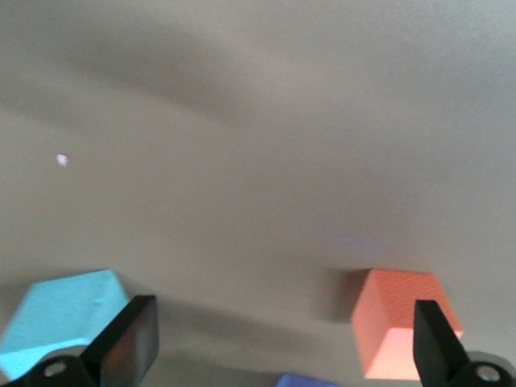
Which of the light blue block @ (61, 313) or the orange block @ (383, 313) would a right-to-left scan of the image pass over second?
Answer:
the light blue block
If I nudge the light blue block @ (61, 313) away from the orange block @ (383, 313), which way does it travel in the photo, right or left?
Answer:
left
